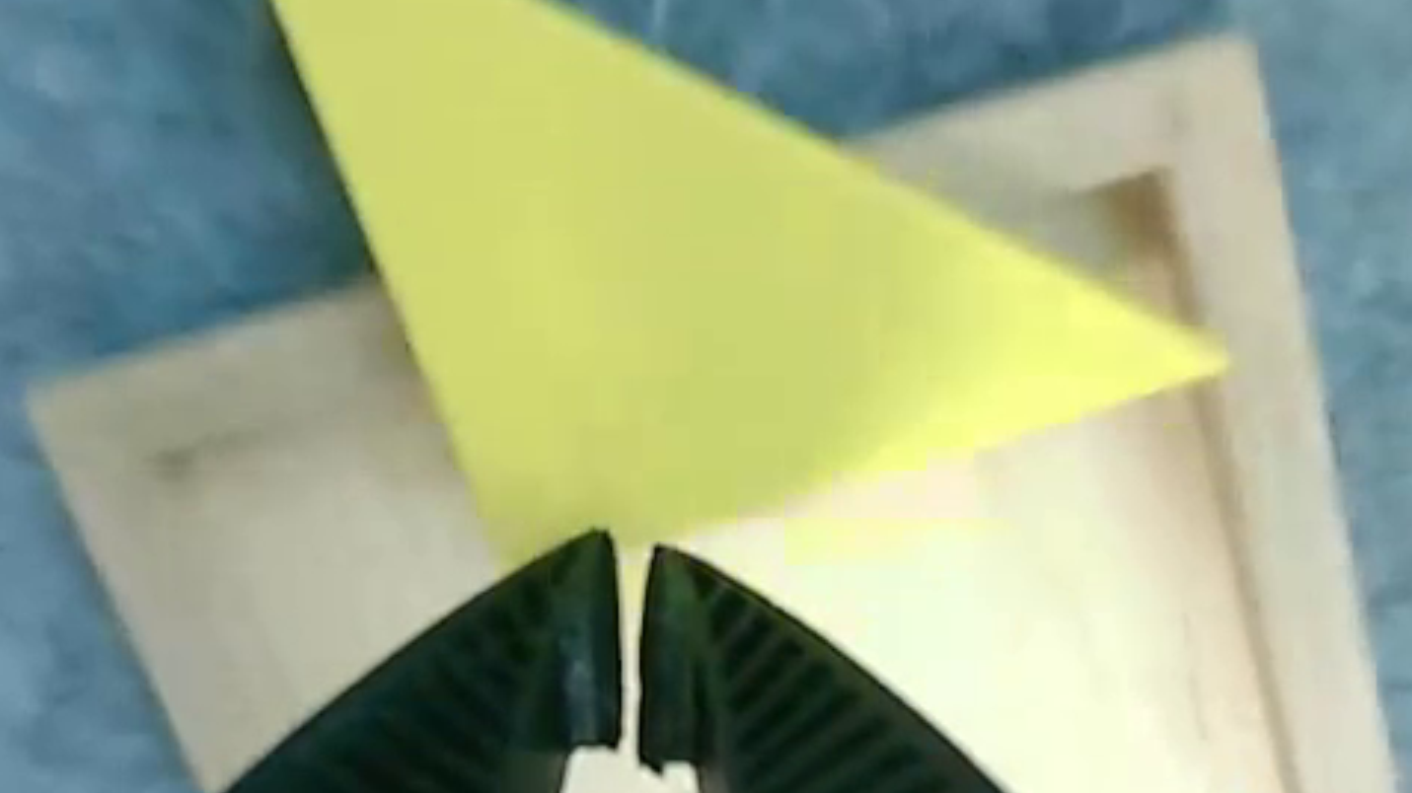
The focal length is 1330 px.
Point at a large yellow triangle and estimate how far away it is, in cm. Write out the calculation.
Pixel: (634, 285)
Edge pixels: (497, 542), (730, 89)
Size in pixels = √((730 − 497)² + (542 − 89)²) = 509 px
True size ≈ 4.9 cm
Depth = focal length × true size ÷ size in pixels = 1330 × 4.9 ÷ 509 = 12.8 cm
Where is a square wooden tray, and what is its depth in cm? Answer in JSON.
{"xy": [1298, 510], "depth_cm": 13.3}
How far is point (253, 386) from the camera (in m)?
0.132
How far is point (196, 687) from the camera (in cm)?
14.0
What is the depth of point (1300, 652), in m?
0.137
